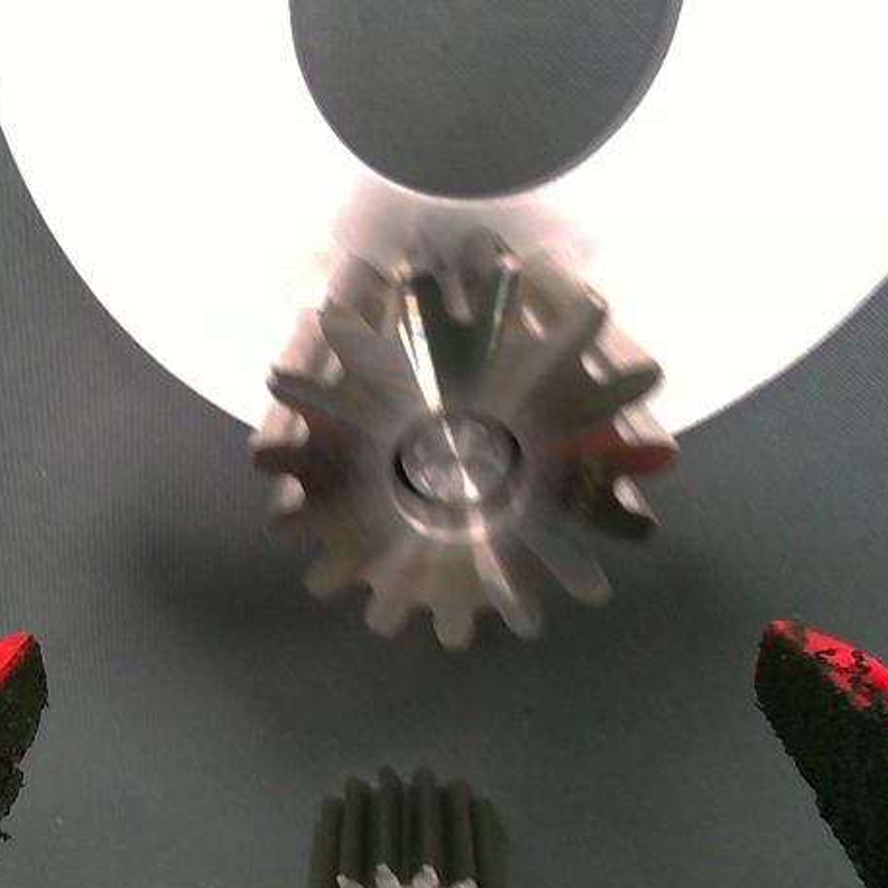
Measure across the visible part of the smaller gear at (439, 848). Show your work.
Physical span ≈ 4.4 cm
Endpoints: (312, 848), (509, 848)
Apparent span = 509 - 312 = 197 px
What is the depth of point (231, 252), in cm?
10.6
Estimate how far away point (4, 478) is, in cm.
13.4
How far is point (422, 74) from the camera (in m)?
0.099
